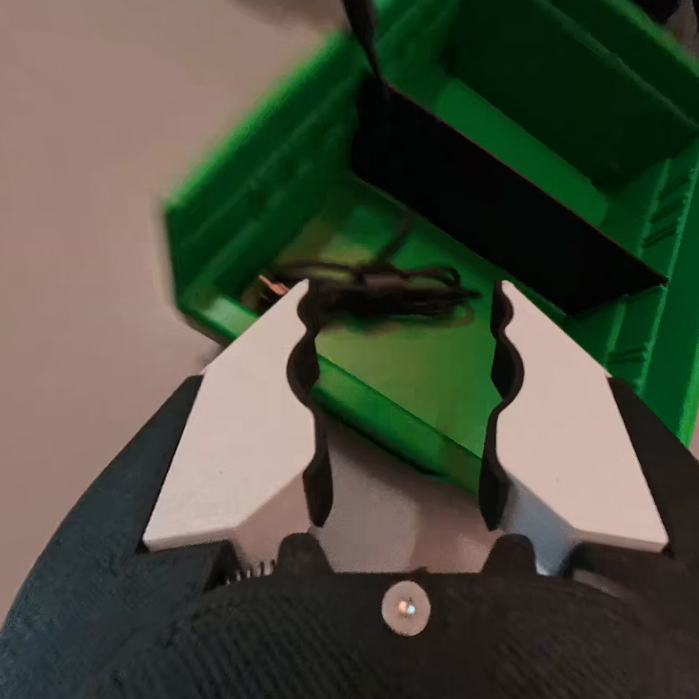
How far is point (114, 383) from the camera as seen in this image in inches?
8.65

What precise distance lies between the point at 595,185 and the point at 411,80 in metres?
0.176

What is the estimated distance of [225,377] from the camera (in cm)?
9.4

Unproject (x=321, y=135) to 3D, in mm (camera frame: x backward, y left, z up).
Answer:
(-202, 13, 107)

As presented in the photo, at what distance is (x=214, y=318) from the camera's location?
183 millimetres

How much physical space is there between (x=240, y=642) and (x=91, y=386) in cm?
19.9

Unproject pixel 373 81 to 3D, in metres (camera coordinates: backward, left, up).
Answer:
(-0.198, -0.013, 0.136)

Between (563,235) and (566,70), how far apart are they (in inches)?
5.69

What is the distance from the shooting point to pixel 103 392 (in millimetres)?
218

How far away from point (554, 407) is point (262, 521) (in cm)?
5.6

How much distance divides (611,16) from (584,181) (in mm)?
117

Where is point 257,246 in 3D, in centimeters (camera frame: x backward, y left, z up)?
(-21.0, 4.4, 5.2)

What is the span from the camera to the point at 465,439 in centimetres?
24.4

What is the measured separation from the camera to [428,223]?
27.1 cm

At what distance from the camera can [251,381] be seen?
0.093 metres

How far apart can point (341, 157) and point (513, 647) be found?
246 millimetres

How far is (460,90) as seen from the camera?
30.8 cm

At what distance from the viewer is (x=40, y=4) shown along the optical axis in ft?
0.839
